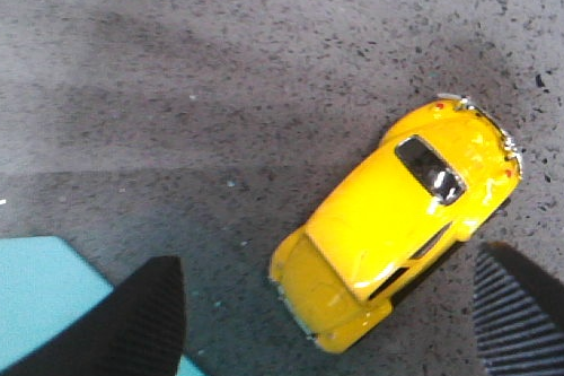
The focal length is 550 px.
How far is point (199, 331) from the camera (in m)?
0.29
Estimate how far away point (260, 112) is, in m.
0.27
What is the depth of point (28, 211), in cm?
35.3
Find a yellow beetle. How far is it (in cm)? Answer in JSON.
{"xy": [444, 167], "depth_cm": 18.2}
